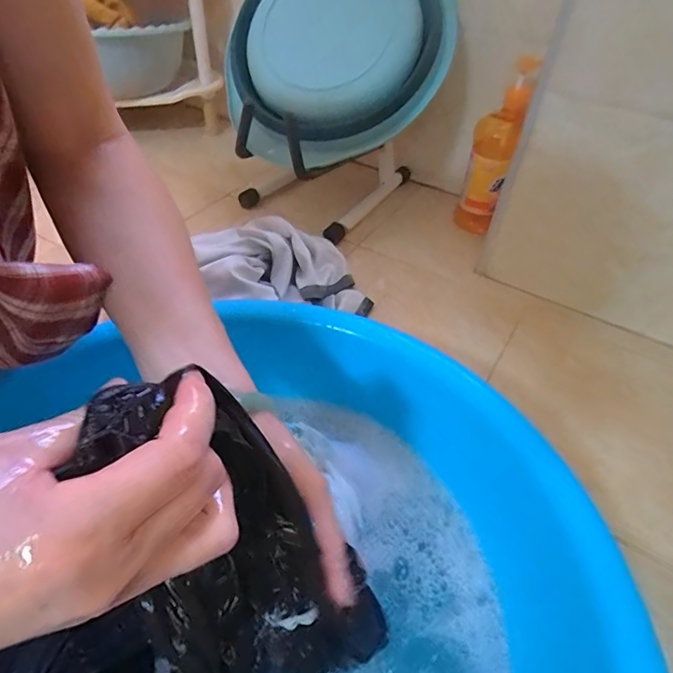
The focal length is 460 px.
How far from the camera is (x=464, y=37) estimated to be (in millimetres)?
781

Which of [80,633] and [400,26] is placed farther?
[400,26]

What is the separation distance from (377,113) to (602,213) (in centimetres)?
36.2

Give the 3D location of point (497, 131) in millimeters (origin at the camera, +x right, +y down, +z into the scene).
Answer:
(253, -323, 732)

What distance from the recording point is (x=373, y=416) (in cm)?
44.6

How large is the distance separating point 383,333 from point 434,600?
219mm

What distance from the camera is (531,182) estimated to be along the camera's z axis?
0.667m

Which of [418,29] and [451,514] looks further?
[418,29]

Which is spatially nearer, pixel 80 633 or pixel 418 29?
pixel 80 633

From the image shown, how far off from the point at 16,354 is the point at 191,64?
3.361ft

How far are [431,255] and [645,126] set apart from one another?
37.3 cm

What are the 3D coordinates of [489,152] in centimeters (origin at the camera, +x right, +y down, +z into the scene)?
(24.6, -29.6, 74.8)

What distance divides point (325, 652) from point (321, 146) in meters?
0.664

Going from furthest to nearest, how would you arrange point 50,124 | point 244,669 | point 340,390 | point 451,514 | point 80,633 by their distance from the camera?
point 340,390, point 451,514, point 80,633, point 50,124, point 244,669

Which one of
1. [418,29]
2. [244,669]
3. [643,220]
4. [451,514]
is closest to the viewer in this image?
[244,669]

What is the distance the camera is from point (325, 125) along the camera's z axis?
74.1 cm

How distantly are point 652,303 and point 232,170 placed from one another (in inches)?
31.44

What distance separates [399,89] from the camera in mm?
709

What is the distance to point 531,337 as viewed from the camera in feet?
2.201

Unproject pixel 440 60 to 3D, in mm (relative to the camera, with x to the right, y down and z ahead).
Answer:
(150, -400, 675)

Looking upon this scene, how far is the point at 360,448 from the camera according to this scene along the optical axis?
0.442 m

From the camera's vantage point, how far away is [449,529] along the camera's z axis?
399mm

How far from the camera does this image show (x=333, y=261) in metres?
0.722
